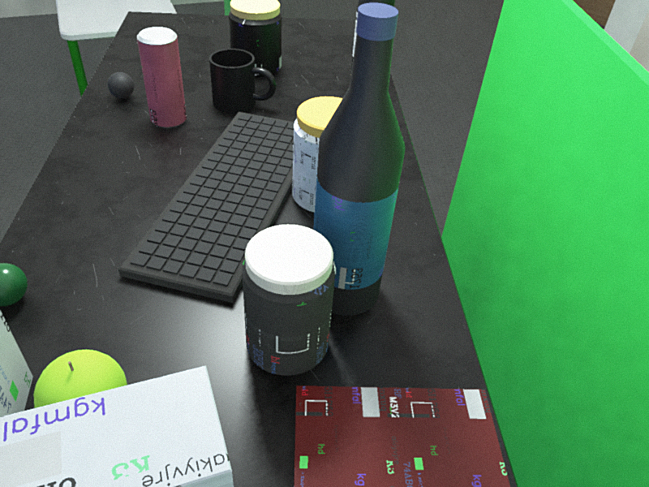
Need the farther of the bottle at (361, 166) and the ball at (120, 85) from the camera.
ball
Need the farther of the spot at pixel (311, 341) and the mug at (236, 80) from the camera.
mug at (236, 80)
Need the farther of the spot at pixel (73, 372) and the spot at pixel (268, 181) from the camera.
spot at pixel (268, 181)
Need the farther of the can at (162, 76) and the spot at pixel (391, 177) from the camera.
can at (162, 76)
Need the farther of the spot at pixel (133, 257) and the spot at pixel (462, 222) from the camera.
spot at pixel (462, 222)
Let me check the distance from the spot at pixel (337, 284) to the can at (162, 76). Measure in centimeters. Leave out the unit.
42.3
